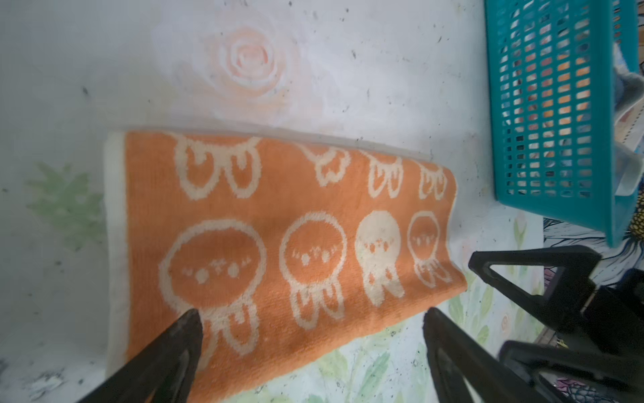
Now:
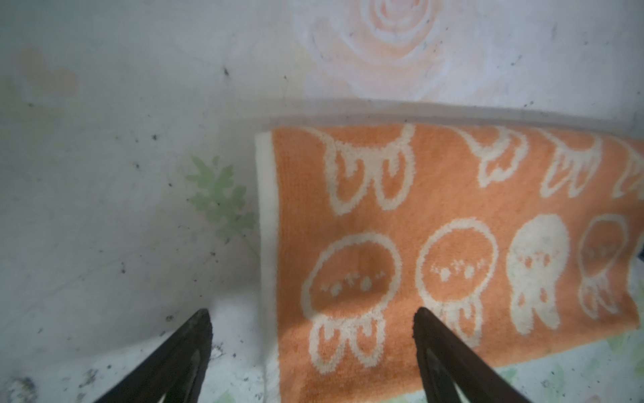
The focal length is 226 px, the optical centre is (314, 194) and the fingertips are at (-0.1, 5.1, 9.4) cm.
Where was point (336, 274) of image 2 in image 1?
[199, 258]
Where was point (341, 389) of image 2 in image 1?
[213, 384]
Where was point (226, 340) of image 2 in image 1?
[69, 364]
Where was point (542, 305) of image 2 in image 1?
[389, 281]
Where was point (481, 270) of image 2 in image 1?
[335, 255]
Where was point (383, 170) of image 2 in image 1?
[232, 163]
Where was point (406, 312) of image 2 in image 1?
[275, 295]
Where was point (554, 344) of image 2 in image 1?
[402, 308]
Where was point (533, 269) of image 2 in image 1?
[376, 253]
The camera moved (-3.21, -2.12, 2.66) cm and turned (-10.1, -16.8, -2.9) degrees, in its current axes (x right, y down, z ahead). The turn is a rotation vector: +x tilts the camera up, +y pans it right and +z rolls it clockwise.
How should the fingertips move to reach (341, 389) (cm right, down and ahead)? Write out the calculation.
Match in image 1: (213, 384)
Lens distortion: small
With the camera's turn undone = (213, 384) rotated by (10.1, 16.8, 2.9) degrees = (285, 310)
Shift in y = 310 - 389 = -79 px
Pixels from centre = 310 - 194 = 116 px
Depth = (focal length * move down - pixels from centre * move ahead) / shift = (226 * (-2.12) - 116 * 2.66) / (-79) = (-479.12 - 308.56) / (-79) = -787.68 / (-79) = 10.0 cm
Right of the camera ≈ 1.2 cm
Down from the camera ≈ 8.0 cm
Offset = (right, down, depth) - fingertips = (1.2, 8.0, 10.0) - (-0.1, 5.1, 9.4) = (1.3, 2.9, 0.6) cm
Would the fingertips close on that exact spot? no
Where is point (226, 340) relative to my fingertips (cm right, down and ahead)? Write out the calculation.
Match in image 1: (69, 364)
Lens distortion: small
With the camera's turn undone = (69, 364) rotated by (10.1, 16.8, 2.9) degrees = (189, 274)
Shift in y = 274 - 340 = -66 px
Pixels from centre = 274 - 194 = 80 px
Depth = (focal length * move down - pixels from centre * move ahead) / shift = (226 * (-2.12) - 80 * 2.66) / (-66) = (-479.12 - 212.8) / (-66) = -691.92 / (-66) = 10.5 cm
Right of the camera ≈ -4.1 cm
Down from the camera ≈ 6.3 cm
Offset = (right, down, depth) - fingertips = (-4.1, 6.3, 10.5) - (-0.1, 5.1, 9.4) = (-4.0, 1.2, 1.1) cm
Would the fingertips close on that exact spot? maybe
